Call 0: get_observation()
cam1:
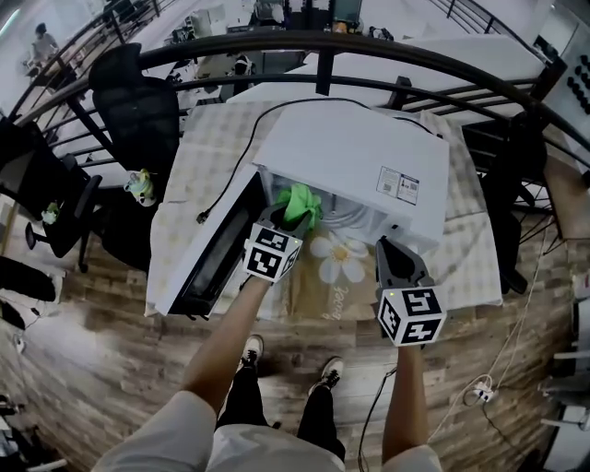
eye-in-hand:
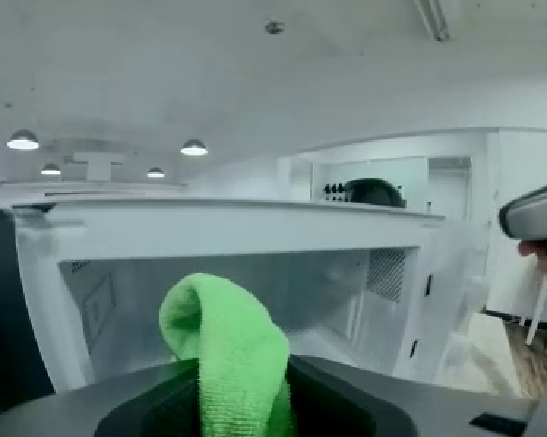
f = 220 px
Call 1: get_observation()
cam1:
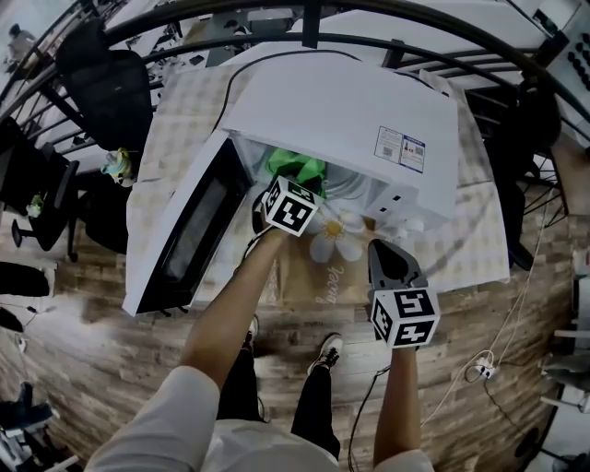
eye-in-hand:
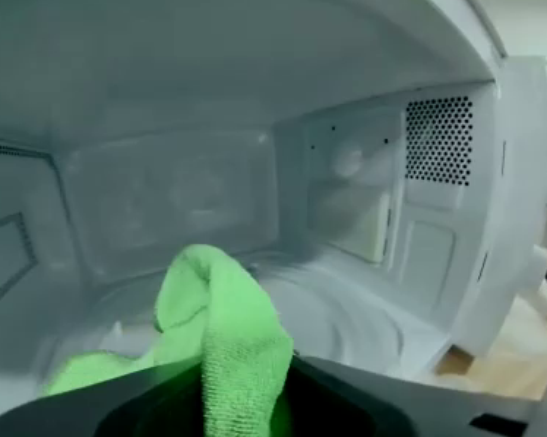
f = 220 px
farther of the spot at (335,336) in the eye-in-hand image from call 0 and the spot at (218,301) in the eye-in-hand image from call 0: the spot at (335,336) in the eye-in-hand image from call 0
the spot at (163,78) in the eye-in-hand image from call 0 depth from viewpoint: 3.3 meters
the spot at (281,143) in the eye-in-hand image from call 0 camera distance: 4.1 meters
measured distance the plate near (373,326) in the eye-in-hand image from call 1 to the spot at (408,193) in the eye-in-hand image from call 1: 0.1 meters
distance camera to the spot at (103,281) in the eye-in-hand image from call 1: 0.2 meters
